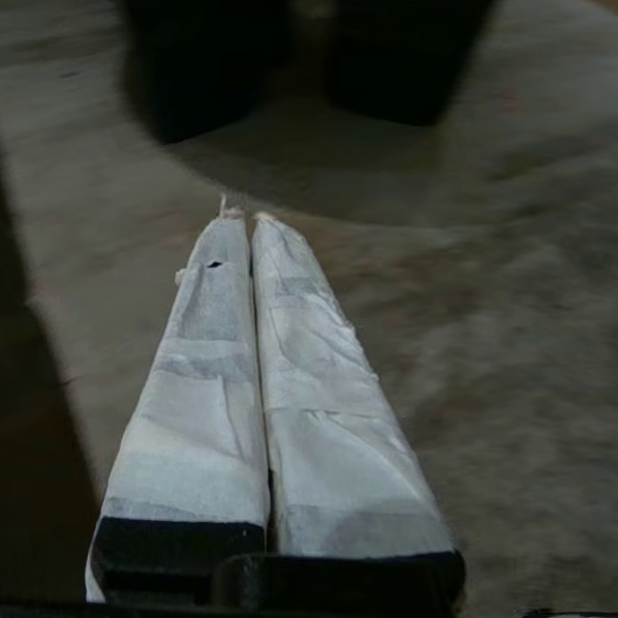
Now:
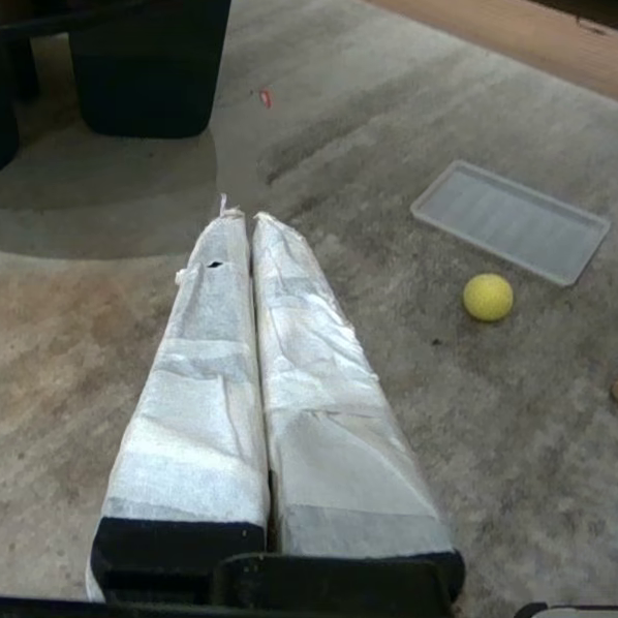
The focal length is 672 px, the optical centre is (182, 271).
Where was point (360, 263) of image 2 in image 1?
[574, 276]
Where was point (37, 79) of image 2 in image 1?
[285, 47]
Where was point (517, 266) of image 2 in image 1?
out of view
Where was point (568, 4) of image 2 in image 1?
out of view
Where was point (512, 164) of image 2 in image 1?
out of view
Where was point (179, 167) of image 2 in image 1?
[405, 151]
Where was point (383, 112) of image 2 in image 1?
out of view
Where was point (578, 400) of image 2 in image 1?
out of view
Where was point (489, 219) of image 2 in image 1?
out of view
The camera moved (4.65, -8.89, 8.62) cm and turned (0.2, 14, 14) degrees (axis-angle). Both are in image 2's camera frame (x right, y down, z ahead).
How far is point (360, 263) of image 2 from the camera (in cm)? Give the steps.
Same point in image 1: (574, 276)
Lens distortion: small
Without the rotation = (574, 276) rotated by (-0.2, -14, -14) degrees = (371, 211)
Parallax in y = 211 − 263 = -52 px
Pixels from centre = 211 − 271 = -60 px
Depth = (focal length × move down − pixels from centre × move ahead) ÷ parallax = (672 × (-8.89) − (-60) × 8.62) ÷ (-52) = (-5974.08 − (-517.2)) ÷ (-52) = -5456.88 ÷ (-52) = 104.9 cm
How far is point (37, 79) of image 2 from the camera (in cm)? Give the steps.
Same point in image 1: (285, 47)
Lens distortion: small
Without the rotation = (285, 47) rotated by (-0.2, -14, -14) degrees = (64, 51)
Parallax in y = 51 − 79 = -28 px
Pixels from centre = 51 − 271 = -220 px
Depth = (focal length × move down − pixels from centre × move ahead) ÷ parallax = (672 × (-8.89) − (-220) × 8.62) ÷ (-28) = (-5974.08 − (-1896.4)) ÷ (-28) = -4077.68 ÷ (-28) = 145.6 cm
